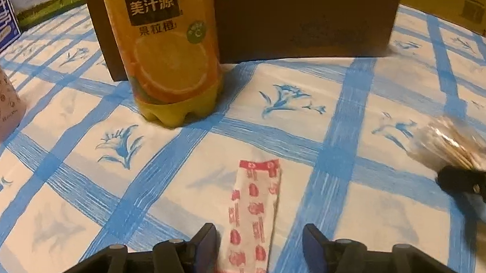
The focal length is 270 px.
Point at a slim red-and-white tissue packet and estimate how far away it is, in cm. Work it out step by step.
Location: (249, 224)
Opposite edges: (228, 220), (274, 227)
Apparent size = sqrt((274 - 228)**2 + (227 - 220)**2) = 47 px
Real size ~ 3.0 cm
Depth = focal length * real size / apparent size = 270 * 3.0 / 47 = 17.2 cm
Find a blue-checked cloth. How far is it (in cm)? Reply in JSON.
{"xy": [358, 136], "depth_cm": 21.6}
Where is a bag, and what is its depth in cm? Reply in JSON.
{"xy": [448, 144], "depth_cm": 17.8}
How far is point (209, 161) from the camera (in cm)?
20.1
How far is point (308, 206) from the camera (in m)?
0.177
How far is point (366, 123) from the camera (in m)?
0.225
